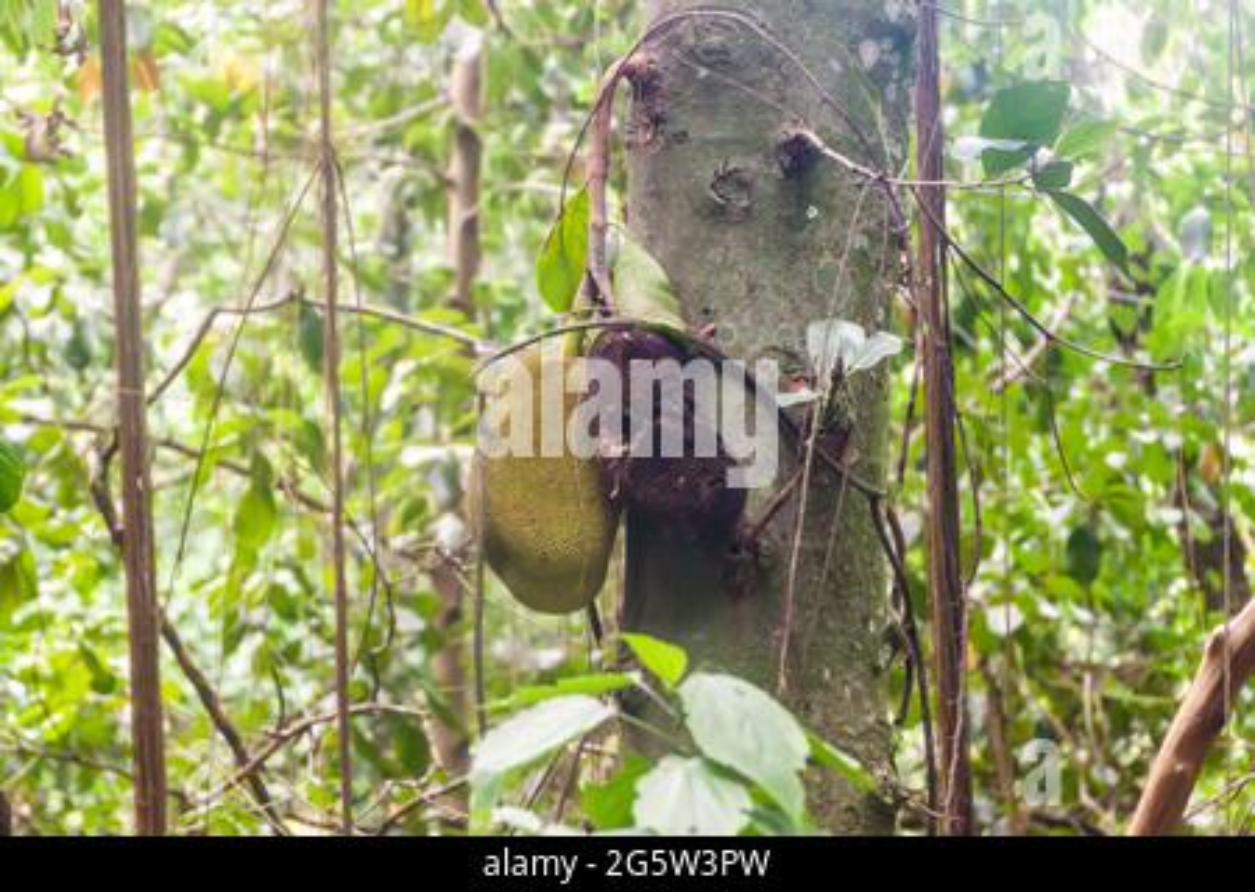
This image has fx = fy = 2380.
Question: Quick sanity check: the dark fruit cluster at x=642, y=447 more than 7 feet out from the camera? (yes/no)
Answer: yes

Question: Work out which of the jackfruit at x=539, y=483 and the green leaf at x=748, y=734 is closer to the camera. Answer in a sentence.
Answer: Of the green leaf at x=748, y=734 and the jackfruit at x=539, y=483, the one nearer the lens is the green leaf.

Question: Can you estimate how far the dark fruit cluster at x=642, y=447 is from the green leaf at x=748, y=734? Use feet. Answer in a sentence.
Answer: The straight-line distance between the green leaf at x=748, y=734 and the dark fruit cluster at x=642, y=447 is 2.3 feet.

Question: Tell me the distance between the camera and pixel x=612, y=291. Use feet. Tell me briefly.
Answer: The photo places pixel x=612, y=291 at a depth of 9.9 feet.

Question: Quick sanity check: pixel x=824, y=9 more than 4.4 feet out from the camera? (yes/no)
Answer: yes

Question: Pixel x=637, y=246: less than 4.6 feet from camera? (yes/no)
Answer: no

